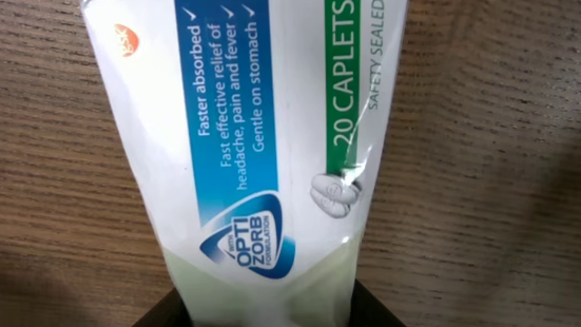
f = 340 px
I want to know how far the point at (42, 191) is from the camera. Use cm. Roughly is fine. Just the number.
10
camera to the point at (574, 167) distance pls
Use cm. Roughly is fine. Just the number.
10
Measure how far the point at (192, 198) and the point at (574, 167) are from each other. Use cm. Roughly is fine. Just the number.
11
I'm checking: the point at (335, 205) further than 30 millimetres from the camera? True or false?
true
